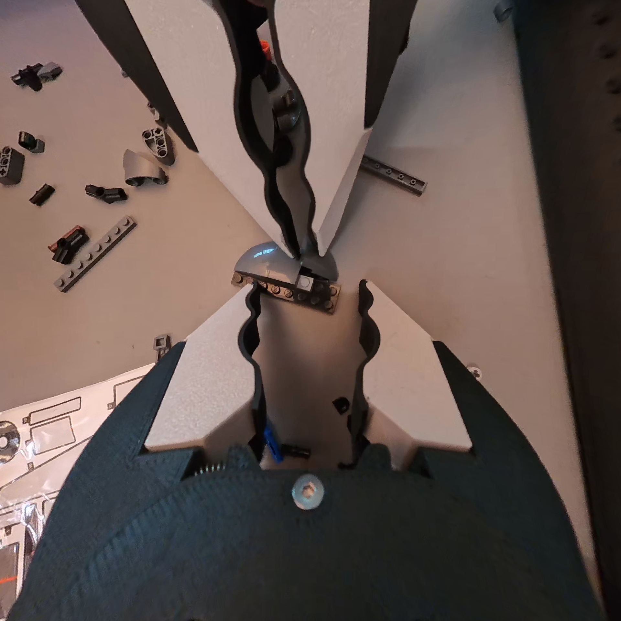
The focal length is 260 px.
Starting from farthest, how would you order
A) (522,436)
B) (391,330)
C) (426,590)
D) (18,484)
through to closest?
(18,484) → (391,330) → (522,436) → (426,590)

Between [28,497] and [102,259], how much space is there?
143 mm

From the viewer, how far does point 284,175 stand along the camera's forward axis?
0.168 m

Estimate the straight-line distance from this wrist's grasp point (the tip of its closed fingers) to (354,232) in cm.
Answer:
4.2

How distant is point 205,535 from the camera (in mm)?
44

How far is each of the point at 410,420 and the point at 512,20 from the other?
0.262m

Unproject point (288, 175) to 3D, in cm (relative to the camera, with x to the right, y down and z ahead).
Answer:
(-1.4, -8.7, 16.7)

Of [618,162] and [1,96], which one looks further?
[1,96]

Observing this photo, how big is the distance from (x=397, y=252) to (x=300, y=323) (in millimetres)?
71

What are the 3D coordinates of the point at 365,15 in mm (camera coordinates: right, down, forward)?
(14, -76, 67)

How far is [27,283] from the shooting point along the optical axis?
172mm

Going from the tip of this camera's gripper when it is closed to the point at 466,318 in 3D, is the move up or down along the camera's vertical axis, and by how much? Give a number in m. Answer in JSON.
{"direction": "down", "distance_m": 0.020}

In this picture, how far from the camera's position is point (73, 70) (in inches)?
7.61

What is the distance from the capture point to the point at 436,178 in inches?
6.24

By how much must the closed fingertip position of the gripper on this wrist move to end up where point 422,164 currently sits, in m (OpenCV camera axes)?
(0.069, -0.074, 0.009)

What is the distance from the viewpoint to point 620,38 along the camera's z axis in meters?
0.138

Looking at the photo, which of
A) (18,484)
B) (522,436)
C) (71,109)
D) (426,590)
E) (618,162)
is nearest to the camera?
(426,590)

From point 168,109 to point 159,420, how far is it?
0.322 feet

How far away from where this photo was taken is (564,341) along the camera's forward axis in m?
0.139

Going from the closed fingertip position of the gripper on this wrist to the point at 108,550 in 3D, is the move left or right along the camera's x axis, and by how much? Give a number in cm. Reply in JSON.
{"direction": "left", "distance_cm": 3.3}

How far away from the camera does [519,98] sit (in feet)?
0.527

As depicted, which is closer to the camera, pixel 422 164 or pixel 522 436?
pixel 522 436

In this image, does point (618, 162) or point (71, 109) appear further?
point (71, 109)

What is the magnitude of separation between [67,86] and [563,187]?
1.097 feet

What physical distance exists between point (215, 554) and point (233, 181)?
112 millimetres

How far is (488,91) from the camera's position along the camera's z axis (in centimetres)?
16.3

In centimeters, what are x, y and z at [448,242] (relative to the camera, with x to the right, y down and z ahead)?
(8.1, -4.0, 15.3)
